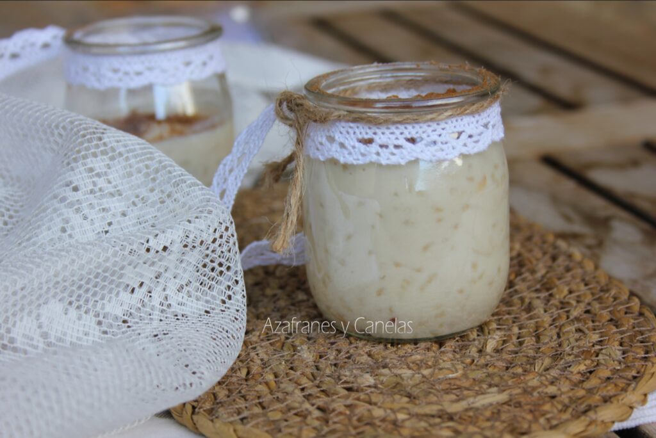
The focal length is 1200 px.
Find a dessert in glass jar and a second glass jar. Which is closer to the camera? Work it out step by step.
Dessert in glass jar: pixel (405, 209), depth ≈ 36.7 cm
Second glass jar: pixel (155, 104), depth ≈ 47.9 cm
Depths: 36.7 < 47.9
Closer: dessert in glass jar
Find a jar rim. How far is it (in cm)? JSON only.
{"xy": [398, 76], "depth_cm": 40.8}
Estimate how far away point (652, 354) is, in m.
0.367
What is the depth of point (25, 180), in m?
0.415
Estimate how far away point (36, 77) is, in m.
0.545
